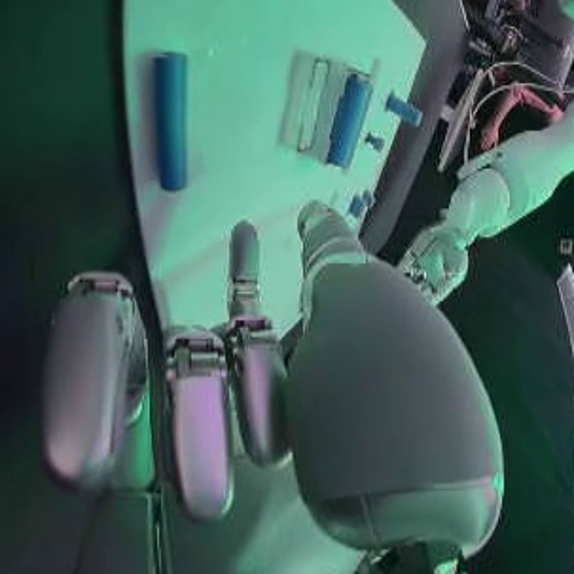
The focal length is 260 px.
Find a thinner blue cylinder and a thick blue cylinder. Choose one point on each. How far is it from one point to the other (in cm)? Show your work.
Thinner blue cylinder: at (169, 69), depth: about 7.9 cm
Thick blue cylinder: at (353, 107), depth: about 17.3 cm
Offset across the image: about 10.6 cm
Depth offset = 17.3 - 7.9 = 9.4 cm
Total distance = sqrt(offset across the image^2 + depth offset^2) = sqrt(10.6^2 + 9.4^2) = 14.2 cm
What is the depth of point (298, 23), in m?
0.124
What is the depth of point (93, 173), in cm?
8.9
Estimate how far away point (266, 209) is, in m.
0.203
